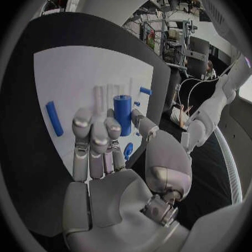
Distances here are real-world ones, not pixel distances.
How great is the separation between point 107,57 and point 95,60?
0.03 meters

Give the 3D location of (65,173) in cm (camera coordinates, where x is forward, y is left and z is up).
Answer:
(13.9, 15.9, -9.9)

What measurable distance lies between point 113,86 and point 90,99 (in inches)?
2.49

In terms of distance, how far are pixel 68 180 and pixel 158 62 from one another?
53.7 cm

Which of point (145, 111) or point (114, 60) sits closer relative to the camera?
point (114, 60)

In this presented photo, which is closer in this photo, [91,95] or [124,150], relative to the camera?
[91,95]

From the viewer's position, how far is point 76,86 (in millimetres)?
109

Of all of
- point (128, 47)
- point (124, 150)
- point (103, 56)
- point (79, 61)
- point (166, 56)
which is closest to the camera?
point (79, 61)

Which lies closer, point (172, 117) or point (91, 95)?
point (91, 95)

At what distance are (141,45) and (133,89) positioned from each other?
131mm

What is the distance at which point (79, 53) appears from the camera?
91 millimetres

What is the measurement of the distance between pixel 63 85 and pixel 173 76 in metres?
1.46

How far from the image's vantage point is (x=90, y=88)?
0.426ft

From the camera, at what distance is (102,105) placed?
6.50 inches

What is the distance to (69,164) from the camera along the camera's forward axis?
0.14 metres

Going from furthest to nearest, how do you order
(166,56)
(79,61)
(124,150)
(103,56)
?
(166,56) > (124,150) > (103,56) > (79,61)

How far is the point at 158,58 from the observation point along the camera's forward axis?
0.30 m

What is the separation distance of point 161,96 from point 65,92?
0.57 m

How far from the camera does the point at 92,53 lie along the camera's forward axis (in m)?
0.11

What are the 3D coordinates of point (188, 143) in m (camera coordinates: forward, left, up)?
(0.209, -0.225, -0.051)

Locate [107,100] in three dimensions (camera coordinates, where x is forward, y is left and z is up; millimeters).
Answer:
(171, 45, 49)

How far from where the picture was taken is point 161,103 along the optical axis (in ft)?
1.83

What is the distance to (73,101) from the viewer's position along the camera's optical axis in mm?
114
